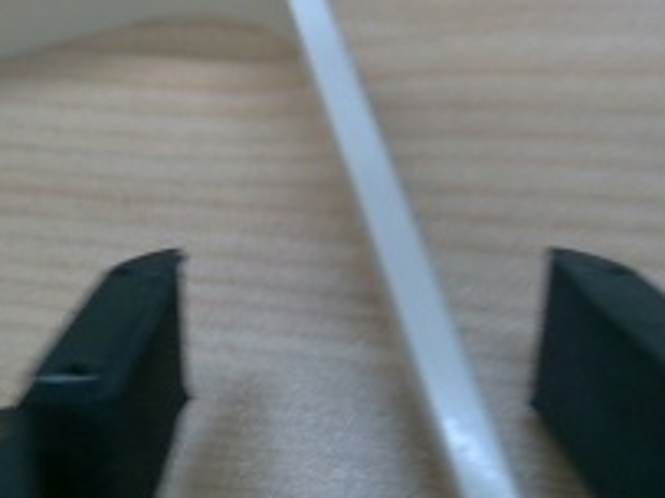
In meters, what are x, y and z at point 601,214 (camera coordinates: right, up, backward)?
(0.048, 0.006, -0.130)

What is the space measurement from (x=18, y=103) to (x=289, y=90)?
0.201ft

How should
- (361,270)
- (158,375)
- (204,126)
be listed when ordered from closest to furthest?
(158,375) → (361,270) → (204,126)

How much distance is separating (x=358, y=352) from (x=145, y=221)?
0.162 ft

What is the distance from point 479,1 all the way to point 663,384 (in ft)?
0.37

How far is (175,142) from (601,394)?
0.324 ft

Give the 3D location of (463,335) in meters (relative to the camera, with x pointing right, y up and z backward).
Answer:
(0.022, -0.015, -0.120)

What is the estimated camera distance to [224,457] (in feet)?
0.37

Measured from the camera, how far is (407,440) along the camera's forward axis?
0.11m

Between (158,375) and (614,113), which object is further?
(614,113)

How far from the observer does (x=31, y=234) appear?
0.451 ft

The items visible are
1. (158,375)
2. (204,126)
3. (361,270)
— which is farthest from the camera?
(204,126)

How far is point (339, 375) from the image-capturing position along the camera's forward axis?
11.8 centimetres

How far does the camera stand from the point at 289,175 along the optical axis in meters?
0.14

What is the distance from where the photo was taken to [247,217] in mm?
135

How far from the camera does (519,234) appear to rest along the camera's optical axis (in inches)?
5.07

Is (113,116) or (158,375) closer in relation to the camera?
(158,375)

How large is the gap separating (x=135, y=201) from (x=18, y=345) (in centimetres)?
3.5

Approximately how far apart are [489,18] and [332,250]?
6.6cm

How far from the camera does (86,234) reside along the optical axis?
136 millimetres

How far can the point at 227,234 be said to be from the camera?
0.13m

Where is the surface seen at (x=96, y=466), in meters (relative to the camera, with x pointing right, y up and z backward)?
(-0.023, -0.021, -0.067)

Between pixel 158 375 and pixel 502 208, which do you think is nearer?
pixel 158 375
